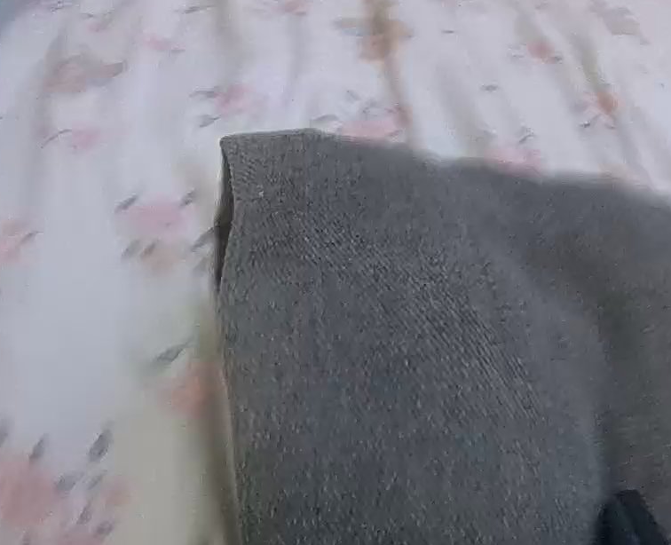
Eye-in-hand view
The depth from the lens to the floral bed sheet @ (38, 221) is 8 in.
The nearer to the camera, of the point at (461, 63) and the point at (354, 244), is the point at (354, 244).
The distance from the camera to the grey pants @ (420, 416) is 4 in.
